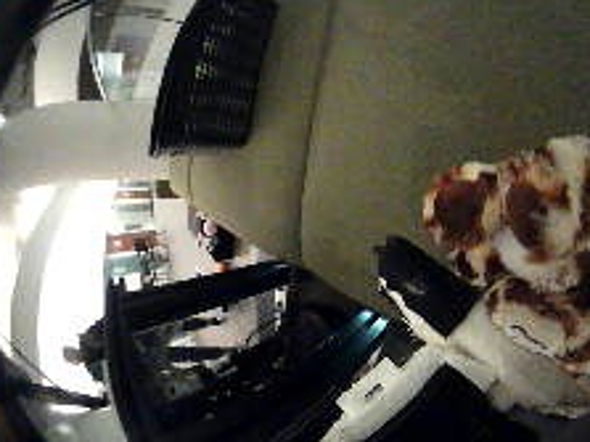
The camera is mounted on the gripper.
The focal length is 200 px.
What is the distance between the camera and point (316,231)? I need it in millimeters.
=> 250 mm
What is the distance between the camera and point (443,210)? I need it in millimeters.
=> 79 mm
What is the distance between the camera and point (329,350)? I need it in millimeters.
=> 216 mm
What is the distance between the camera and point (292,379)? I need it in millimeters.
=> 173 mm
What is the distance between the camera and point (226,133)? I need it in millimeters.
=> 305 mm
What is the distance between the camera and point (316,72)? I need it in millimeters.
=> 223 mm
